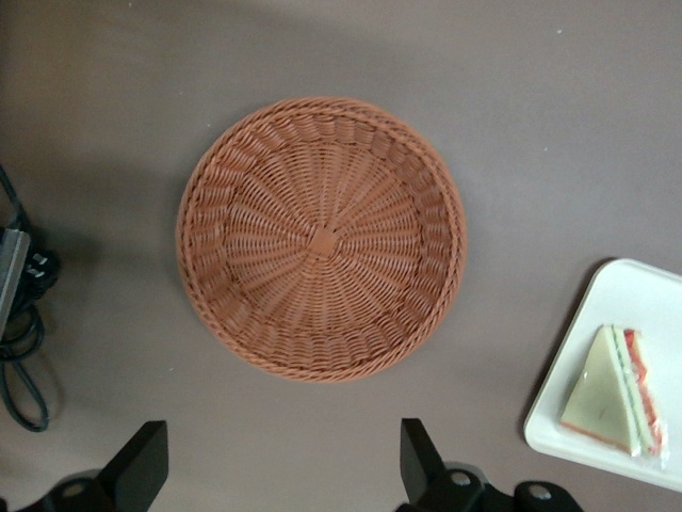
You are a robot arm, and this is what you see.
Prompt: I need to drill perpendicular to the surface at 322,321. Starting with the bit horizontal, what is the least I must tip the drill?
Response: 87°

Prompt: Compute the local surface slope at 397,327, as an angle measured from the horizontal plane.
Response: 56°

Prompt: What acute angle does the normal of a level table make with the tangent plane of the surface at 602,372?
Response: 13°

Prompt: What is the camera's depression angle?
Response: 78°

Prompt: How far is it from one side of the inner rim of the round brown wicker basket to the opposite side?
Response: 27.4 centimetres

